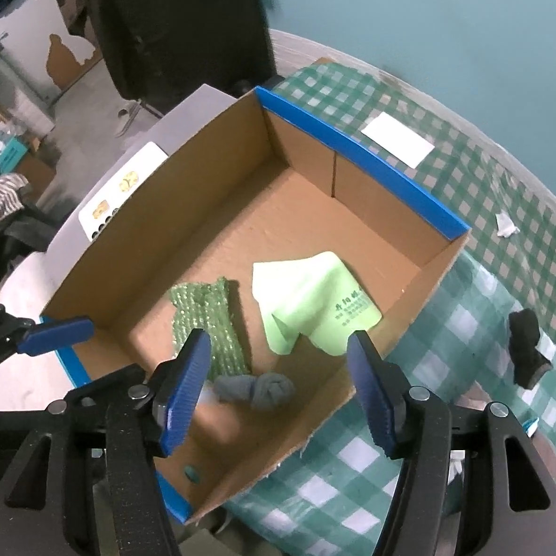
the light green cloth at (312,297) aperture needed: 4.3 inches
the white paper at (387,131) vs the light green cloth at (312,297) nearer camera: the light green cloth
